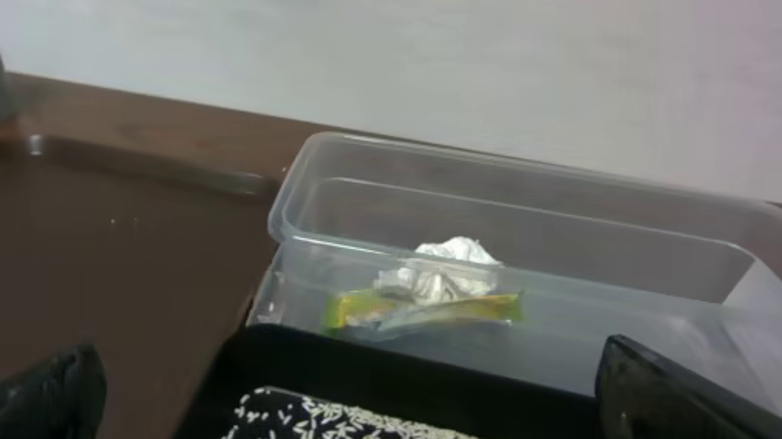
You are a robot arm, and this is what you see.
### How far left/right must the TCP travel to sit in line with the brown tray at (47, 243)? A rough figure will do.
Left by 22 centimeters.

### How far does the hand need to go straight ahead to be even with the brown tray? A rough figure will do.
25 centimeters.

